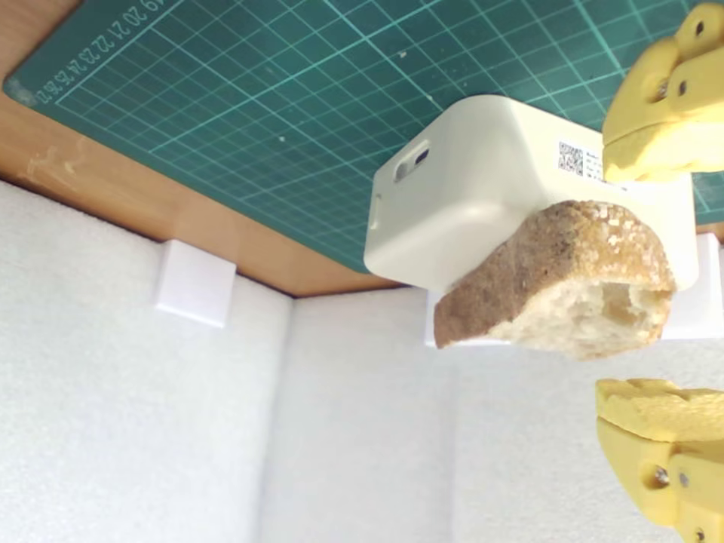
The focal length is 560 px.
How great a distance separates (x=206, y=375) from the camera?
1.766ft

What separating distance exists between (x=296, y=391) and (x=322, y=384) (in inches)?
1.39

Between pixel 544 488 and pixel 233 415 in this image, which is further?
pixel 233 415

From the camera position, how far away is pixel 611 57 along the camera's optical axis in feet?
0.77

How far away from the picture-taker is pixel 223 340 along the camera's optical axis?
56.0 centimetres

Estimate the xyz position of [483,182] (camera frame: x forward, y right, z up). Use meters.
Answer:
(0.250, 0.052, 0.038)

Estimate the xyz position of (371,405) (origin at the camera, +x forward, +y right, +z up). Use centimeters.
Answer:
(53.1, 0.9, -12.7)

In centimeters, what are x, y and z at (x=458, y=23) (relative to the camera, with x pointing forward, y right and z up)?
(22.5, 3.7, 9.5)

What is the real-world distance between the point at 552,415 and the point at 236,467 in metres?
0.31

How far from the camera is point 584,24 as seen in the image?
220 mm

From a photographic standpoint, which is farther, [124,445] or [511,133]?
[124,445]

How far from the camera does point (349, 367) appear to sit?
56.4 centimetres

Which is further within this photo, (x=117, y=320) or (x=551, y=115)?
(x=117, y=320)

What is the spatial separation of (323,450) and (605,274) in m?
0.40

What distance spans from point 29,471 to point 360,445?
0.28m

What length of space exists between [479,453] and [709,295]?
19.0 centimetres

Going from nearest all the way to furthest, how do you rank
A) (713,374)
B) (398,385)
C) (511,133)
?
1. (511,133)
2. (713,374)
3. (398,385)

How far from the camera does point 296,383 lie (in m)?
0.60

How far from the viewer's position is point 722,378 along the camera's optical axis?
353 mm

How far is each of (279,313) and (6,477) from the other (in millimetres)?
312

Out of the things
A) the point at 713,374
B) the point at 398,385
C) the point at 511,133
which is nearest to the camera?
the point at 511,133

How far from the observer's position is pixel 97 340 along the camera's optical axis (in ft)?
1.50

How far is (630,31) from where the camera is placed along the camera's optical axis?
0.22m
